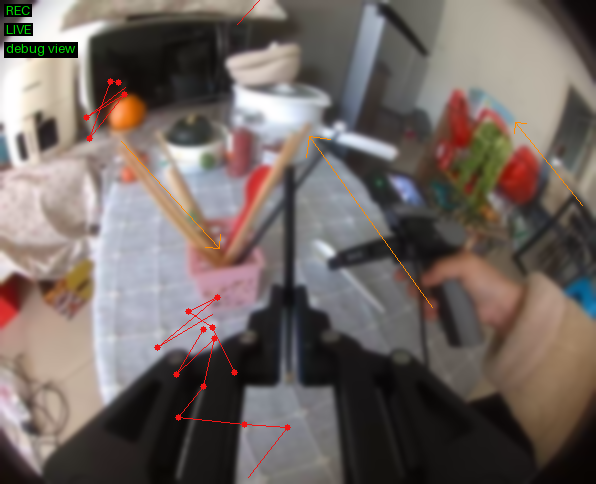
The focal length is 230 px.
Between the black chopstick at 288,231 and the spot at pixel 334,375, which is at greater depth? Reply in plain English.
When the black chopstick at 288,231 and the spot at pixel 334,375 are compared by camera distance, the farther is the black chopstick at 288,231.
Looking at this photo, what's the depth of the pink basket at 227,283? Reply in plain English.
From the viewpoint of this photo, the pink basket at 227,283 is 23.7 cm away.
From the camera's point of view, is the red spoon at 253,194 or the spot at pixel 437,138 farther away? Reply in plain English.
In terms of distance to the camera, between the spot at pixel 437,138 and the red spoon at 253,194 the larger belongs to the spot at pixel 437,138.
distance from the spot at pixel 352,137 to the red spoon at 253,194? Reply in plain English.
The spot at pixel 352,137 and the red spoon at 253,194 are 37.2 cm apart.
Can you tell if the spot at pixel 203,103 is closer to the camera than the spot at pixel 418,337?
no
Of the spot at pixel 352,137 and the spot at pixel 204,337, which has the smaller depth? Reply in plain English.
Between the spot at pixel 352,137 and the spot at pixel 204,337, the one more in the foreground is the spot at pixel 204,337.
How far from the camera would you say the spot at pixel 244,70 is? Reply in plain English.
The distance from the camera to the spot at pixel 244,70 is 39.8 cm.
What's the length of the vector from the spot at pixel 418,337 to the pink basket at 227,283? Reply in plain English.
The estimated distance from the pink basket at 227,283 to the spot at pixel 418,337 is 28.5 cm.
